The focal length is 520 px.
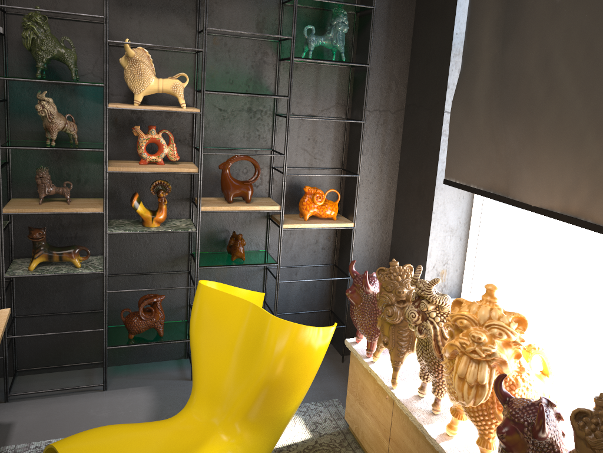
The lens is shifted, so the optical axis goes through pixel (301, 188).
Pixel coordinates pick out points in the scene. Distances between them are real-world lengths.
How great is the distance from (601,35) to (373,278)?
4.56ft

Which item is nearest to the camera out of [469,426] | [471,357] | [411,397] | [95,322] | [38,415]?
[471,357]

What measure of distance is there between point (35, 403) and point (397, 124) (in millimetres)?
2661

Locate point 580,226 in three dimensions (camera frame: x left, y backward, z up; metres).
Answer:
(-1.13, -2.10, -0.15)

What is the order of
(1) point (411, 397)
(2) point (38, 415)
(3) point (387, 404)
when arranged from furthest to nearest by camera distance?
(2) point (38, 415)
(3) point (387, 404)
(1) point (411, 397)

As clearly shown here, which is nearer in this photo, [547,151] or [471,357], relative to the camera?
[471,357]

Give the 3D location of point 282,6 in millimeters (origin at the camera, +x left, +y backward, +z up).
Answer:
(116, -3164, 1107)

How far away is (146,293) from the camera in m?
3.24

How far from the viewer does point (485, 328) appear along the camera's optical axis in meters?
1.66

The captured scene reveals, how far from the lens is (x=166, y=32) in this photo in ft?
9.78

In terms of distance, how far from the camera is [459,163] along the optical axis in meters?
2.85

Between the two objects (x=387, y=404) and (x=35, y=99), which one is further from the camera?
(x=35, y=99)

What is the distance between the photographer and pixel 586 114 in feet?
6.75

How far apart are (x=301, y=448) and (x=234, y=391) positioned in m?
0.74

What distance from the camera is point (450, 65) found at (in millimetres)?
2927

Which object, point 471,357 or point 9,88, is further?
point 9,88

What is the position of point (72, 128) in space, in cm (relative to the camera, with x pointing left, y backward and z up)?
(121, -274, 31)

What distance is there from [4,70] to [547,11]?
2676mm

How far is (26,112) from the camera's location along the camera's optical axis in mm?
2824

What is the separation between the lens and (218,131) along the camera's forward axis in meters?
3.19

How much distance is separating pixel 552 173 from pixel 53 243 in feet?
8.67

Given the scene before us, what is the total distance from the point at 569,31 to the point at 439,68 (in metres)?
0.93

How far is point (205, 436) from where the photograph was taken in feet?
6.80
